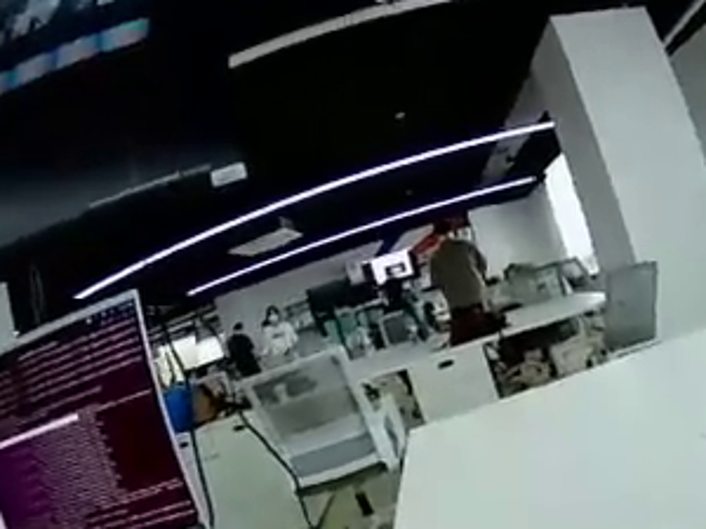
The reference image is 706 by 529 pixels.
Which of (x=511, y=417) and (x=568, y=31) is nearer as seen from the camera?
(x=511, y=417)

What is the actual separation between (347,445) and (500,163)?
398.9 cm

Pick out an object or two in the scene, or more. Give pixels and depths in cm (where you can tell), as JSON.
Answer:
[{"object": "large display", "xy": [62, 454]}, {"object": "white structural column", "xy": [650, 161], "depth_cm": 272.8}]

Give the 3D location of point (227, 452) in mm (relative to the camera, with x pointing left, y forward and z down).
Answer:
(709, 2443, 937)

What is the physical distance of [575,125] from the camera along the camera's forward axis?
10.180ft

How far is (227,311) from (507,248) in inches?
119.12

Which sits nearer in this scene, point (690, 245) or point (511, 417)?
point (511, 417)

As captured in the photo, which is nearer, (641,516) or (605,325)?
(641,516)

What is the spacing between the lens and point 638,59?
9.338ft

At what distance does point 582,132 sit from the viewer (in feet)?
9.843

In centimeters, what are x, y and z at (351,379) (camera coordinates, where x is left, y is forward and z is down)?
(1.2, 192.7, 44.6)

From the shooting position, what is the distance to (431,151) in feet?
16.731

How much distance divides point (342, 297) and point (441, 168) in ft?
5.591

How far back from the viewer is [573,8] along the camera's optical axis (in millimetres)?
3197

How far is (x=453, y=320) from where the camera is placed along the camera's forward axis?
2606 millimetres

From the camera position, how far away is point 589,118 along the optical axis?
2.826 meters

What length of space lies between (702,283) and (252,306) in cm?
422.4

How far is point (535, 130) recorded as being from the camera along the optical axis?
4.811 meters
